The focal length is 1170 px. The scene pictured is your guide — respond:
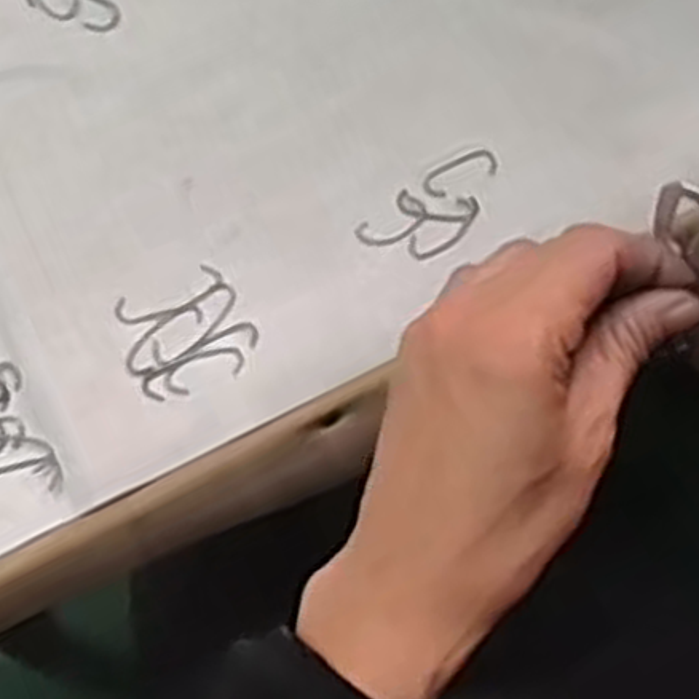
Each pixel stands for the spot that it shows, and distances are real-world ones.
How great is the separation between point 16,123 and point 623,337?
0.921ft

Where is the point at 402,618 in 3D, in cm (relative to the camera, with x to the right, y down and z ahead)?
(1.4, 6.8, 31.4)

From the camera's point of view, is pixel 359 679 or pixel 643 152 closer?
pixel 359 679

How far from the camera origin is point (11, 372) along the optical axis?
468 millimetres

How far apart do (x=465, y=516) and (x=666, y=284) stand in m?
0.089

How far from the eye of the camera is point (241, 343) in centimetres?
47.4

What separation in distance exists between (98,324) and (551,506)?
0.742 ft

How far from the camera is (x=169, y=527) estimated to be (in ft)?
1.540

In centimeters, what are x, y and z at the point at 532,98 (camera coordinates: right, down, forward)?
(7.9, -10.9, 49.7)

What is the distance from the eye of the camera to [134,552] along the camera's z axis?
0.469 meters

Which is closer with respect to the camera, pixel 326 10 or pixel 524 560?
pixel 524 560

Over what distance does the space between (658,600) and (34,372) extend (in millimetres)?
272

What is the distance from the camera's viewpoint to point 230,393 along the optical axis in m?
0.472

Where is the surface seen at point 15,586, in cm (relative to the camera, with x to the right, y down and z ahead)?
(-12.5, 8.7, 45.9)

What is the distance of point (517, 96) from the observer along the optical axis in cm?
49.7

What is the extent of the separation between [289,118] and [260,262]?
0.064m

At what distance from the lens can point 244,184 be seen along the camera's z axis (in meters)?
0.487

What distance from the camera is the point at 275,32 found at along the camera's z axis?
499mm

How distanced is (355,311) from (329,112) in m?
0.087

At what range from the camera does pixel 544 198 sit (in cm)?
48.8
